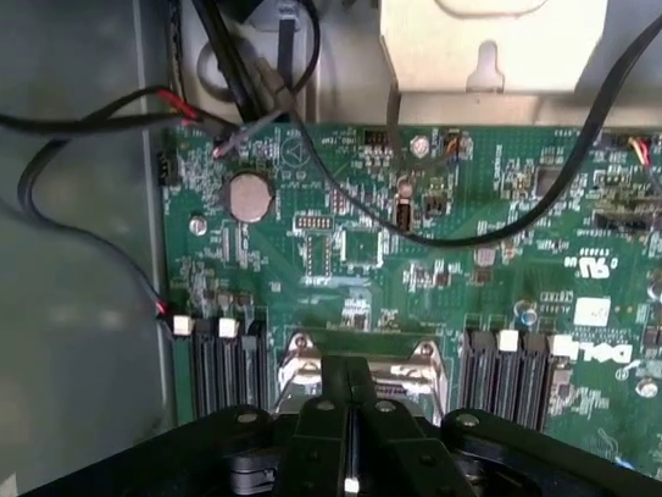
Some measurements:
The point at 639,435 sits 0.22 m from the camera.
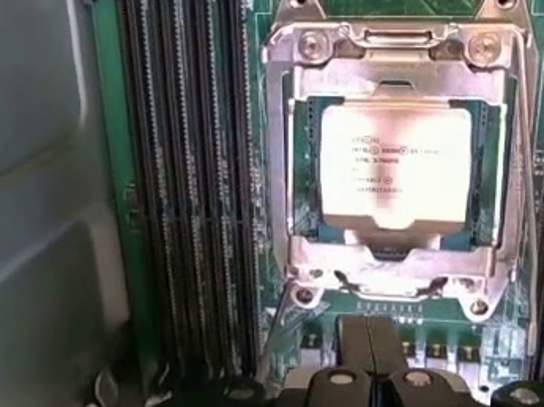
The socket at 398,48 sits 0.17 m from the camera.
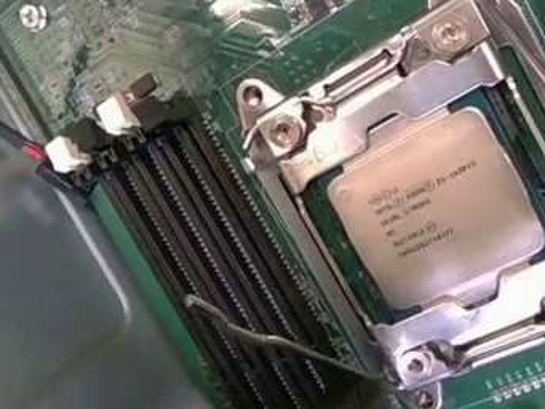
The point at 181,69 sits 0.17 m from the camera.
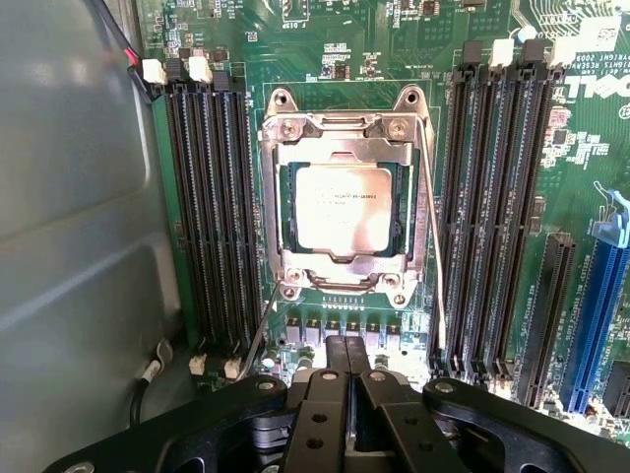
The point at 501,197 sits 0.17 m from the camera.
